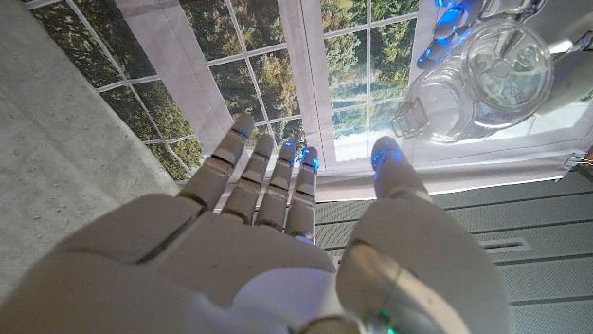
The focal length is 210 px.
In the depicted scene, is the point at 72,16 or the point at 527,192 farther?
the point at 527,192

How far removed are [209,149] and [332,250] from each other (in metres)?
1.029

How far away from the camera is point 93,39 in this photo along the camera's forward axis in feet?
1.956

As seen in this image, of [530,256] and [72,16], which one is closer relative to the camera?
[72,16]

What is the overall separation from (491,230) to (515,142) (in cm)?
89.1

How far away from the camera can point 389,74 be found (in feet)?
2.020

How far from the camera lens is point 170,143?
31.39 inches

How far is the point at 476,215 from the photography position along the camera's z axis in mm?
1390

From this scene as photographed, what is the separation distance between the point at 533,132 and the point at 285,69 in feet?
2.765

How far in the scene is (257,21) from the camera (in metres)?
0.552

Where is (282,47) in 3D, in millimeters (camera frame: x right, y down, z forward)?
(-37, -296, 587)

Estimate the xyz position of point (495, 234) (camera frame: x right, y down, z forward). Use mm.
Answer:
(1262, 397, 1298)

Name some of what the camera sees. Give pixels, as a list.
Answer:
- round jar [473, 83]

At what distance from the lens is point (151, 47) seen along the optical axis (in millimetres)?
597

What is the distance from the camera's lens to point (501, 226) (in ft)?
4.333

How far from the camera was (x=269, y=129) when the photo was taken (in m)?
0.744

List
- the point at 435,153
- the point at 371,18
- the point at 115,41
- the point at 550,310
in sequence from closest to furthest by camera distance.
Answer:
the point at 371,18, the point at 115,41, the point at 435,153, the point at 550,310

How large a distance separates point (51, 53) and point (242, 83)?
1.627ft
